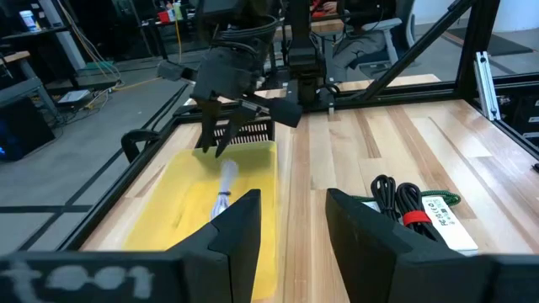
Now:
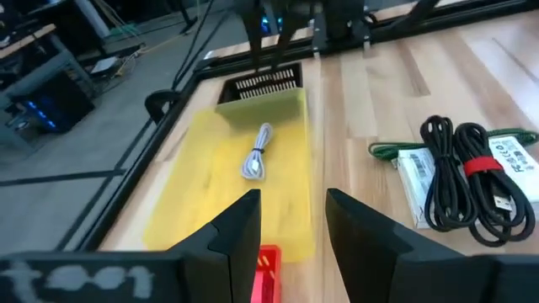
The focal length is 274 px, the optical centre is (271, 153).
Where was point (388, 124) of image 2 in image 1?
[346, 180]
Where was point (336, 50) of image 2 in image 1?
[305, 112]
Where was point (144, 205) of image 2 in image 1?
[109, 240]
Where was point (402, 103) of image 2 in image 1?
[358, 163]
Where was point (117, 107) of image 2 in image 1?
[80, 139]
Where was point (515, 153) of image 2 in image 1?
[442, 210]
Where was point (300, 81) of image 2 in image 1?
[272, 135]
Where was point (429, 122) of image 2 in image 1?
[378, 180]
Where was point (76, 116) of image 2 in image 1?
[31, 144]
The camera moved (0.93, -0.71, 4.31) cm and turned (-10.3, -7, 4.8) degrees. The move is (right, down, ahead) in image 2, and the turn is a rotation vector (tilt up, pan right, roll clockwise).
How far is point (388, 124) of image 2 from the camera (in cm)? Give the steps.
Match in image 1: (346, 180)
Lens distortion: small
With the camera's turn undone = (346, 180) rotated by (10.3, 7, -4.8) degrees = (384, 123)
Disparity in x = 384 - 388 = -4 px, too small to triangulate
Estimated depth ~ 40.7 cm
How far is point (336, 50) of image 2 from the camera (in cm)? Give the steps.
Match in image 1: (305, 112)
Lens distortion: small
With the camera's turn undone = (305, 112) rotated by (10.3, 7, -4.8) degrees = (336, 54)
Disparity in y = 54 - 50 = 4 px, too small to triangulate
Estimated depth ~ 61.7 cm
